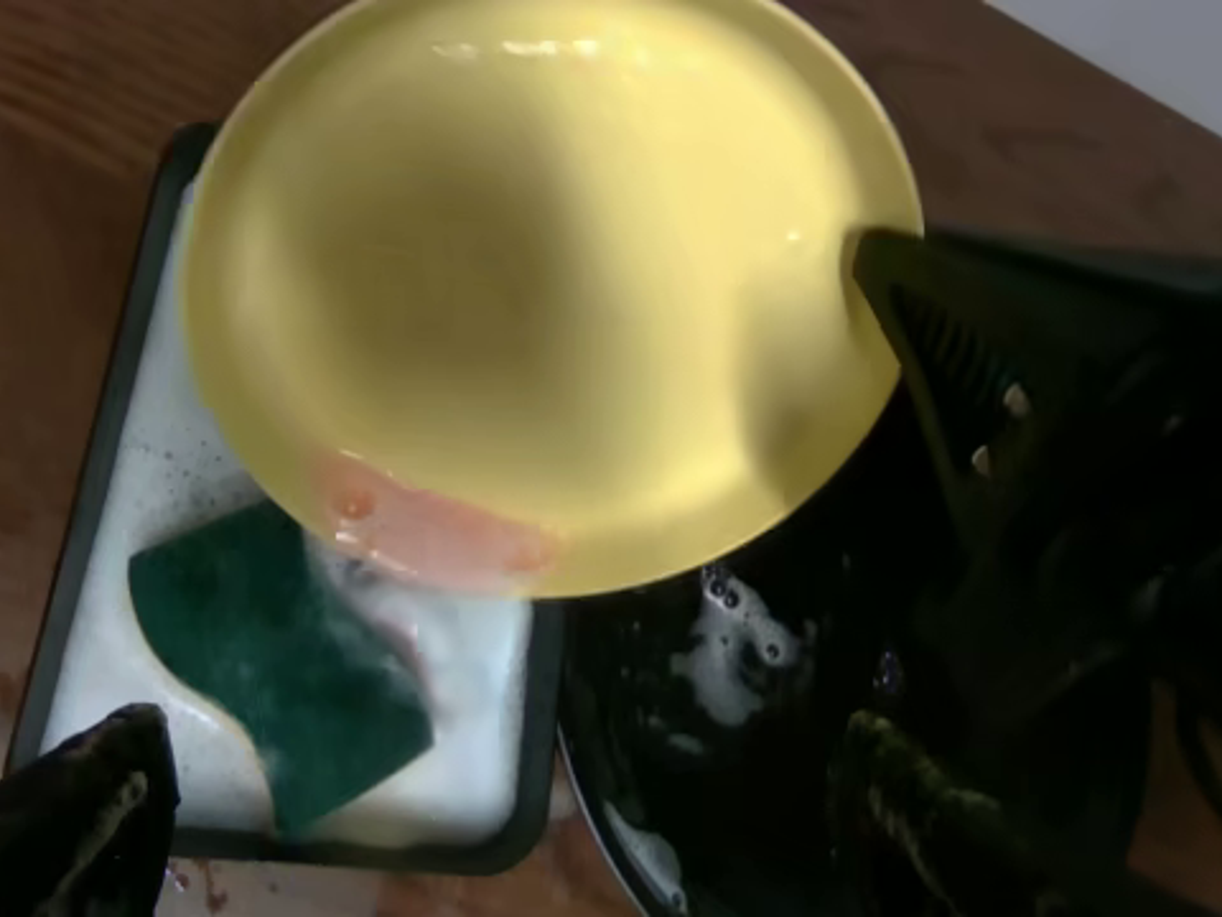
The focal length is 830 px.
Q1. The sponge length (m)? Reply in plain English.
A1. My estimate is 0.113 meters.

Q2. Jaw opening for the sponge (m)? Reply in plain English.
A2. Just about 0.056 meters.

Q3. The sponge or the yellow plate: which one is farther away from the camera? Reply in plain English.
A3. It's the sponge.

